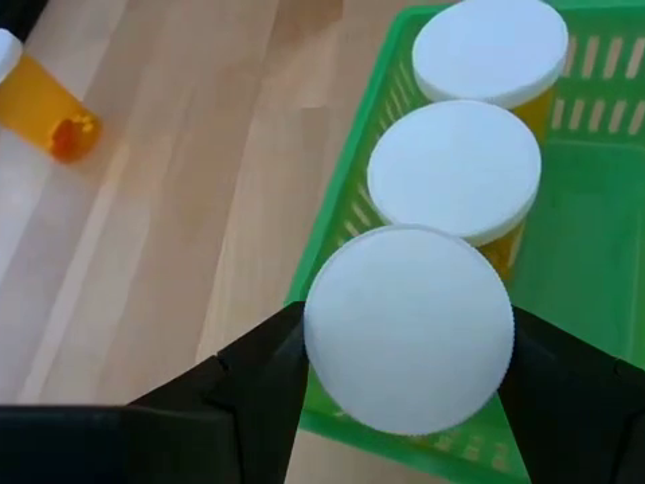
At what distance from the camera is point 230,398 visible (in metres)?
0.062

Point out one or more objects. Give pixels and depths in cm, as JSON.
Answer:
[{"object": "held pill bottle", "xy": [406, 330], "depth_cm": 9.1}]

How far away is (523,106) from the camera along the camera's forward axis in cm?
12.6

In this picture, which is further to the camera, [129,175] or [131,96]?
[131,96]

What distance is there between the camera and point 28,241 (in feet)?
0.866

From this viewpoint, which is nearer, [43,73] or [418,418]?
[418,418]

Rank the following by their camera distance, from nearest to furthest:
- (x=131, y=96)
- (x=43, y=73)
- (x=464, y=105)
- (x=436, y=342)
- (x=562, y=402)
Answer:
(x=562, y=402) → (x=436, y=342) → (x=464, y=105) → (x=43, y=73) → (x=131, y=96)

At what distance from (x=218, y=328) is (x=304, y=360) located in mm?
109

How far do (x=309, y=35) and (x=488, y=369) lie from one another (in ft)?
0.790

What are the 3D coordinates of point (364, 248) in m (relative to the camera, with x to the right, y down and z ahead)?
(0.010, 0.001, 0.097)

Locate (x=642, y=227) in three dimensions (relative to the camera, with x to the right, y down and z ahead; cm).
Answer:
(12.0, -0.5, 15.5)

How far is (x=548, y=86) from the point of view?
0.403ft

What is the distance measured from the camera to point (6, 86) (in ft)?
0.786

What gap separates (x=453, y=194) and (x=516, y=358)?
0.152 ft

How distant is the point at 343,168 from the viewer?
0.139 metres

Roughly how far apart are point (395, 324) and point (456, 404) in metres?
0.020

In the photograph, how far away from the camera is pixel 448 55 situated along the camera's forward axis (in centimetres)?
13.4

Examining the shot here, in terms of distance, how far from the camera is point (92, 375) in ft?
0.677
